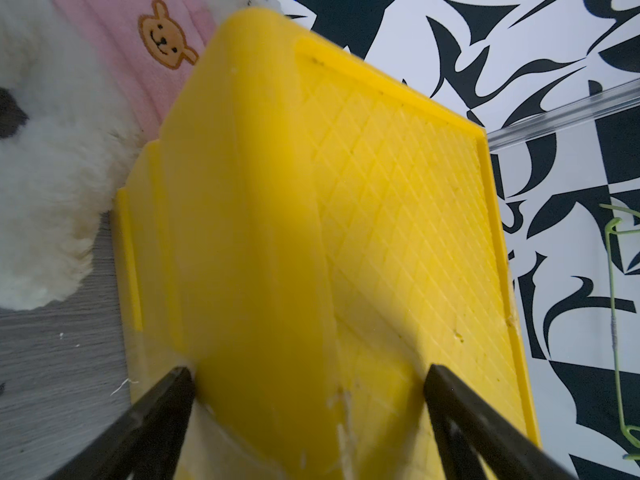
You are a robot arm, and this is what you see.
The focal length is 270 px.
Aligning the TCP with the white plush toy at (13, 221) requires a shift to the left.
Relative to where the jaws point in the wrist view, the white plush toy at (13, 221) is 1.2 inches up.
